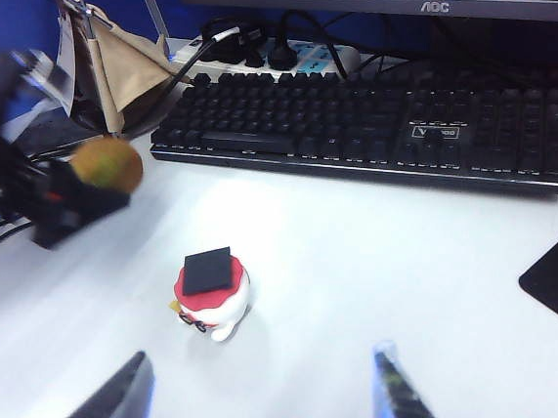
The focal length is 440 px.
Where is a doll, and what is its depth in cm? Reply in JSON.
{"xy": [211, 293], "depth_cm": 31.8}
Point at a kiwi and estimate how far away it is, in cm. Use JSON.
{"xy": [109, 165], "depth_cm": 35.6}
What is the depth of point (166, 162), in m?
0.53
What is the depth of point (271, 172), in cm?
48.2
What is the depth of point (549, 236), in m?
0.36
